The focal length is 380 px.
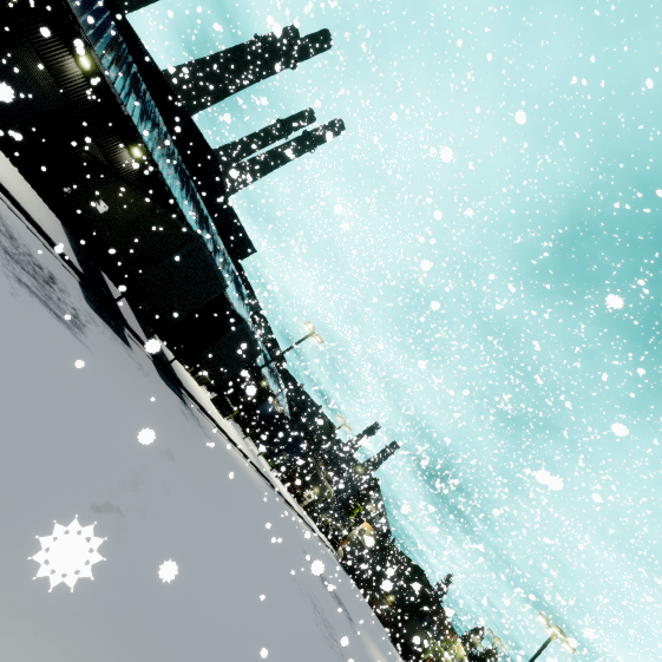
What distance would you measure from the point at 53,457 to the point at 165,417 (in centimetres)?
812

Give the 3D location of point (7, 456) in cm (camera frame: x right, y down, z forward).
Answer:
(-371, 144, 432)

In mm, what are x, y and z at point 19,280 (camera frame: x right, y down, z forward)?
(-6964, -1117, 8541)

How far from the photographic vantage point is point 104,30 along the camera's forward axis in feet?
63.7

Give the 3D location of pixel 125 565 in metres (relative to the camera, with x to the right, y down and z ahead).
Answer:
(-2.79, 3.19, 5.05)

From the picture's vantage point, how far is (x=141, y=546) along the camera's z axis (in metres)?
5.73

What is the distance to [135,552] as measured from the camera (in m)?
5.47

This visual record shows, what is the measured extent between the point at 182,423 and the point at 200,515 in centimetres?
618

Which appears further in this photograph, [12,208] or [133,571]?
[12,208]

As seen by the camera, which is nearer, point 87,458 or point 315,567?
point 315,567

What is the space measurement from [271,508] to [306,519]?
22.4 m

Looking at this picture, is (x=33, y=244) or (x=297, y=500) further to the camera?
(x=297, y=500)

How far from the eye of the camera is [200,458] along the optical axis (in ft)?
44.9

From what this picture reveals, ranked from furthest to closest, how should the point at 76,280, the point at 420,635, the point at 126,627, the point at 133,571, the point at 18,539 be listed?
1. the point at 420,635
2. the point at 76,280
3. the point at 133,571
4. the point at 126,627
5. the point at 18,539

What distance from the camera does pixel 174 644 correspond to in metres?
4.85

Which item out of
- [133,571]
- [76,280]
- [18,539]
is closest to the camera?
[18,539]

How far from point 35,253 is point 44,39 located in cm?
1689

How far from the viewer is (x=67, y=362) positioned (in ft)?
26.1

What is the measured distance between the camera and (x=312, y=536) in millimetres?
39293

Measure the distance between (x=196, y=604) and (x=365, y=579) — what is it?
70.1 meters

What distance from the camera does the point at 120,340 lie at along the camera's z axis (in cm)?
1441

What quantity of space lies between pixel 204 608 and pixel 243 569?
3817mm

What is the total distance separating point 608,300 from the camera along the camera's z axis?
1.89m
